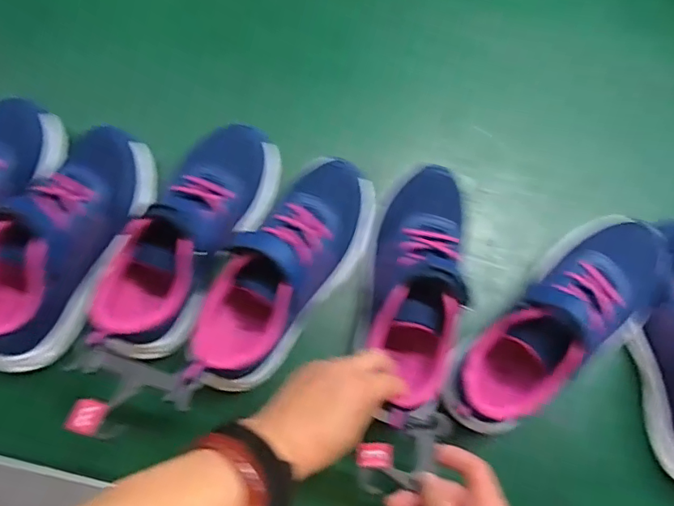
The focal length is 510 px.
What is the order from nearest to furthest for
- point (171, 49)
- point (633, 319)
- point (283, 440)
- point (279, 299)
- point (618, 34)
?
1. point (283, 440)
2. point (279, 299)
3. point (633, 319)
4. point (618, 34)
5. point (171, 49)

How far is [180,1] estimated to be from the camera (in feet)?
2.58

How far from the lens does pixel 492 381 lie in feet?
1.44

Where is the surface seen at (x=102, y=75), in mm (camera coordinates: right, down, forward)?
(-341, -258, 746)

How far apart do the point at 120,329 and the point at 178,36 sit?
55.6 centimetres

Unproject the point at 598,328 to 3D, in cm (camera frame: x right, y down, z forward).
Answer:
(21.6, 6.2, 42.5)

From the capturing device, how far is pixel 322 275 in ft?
1.59

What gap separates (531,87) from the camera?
674 millimetres

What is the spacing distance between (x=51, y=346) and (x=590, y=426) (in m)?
0.51

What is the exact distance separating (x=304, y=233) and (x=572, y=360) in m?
0.24

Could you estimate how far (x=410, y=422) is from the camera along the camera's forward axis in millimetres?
416

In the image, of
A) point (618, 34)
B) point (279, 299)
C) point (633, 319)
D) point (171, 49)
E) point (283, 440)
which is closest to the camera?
point (283, 440)

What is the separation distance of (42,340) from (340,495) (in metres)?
0.30

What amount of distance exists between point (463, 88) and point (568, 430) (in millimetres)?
450

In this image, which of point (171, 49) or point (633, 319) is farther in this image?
point (171, 49)

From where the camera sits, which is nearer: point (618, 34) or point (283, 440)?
point (283, 440)

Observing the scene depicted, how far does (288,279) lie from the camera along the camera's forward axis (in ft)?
1.40

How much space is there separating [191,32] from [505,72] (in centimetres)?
48.3

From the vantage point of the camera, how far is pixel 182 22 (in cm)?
80.0

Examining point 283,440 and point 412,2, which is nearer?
point 283,440

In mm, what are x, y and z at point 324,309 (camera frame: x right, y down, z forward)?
(-12, 55, 501)

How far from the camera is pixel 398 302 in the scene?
0.43 meters

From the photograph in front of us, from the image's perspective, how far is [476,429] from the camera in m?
0.47
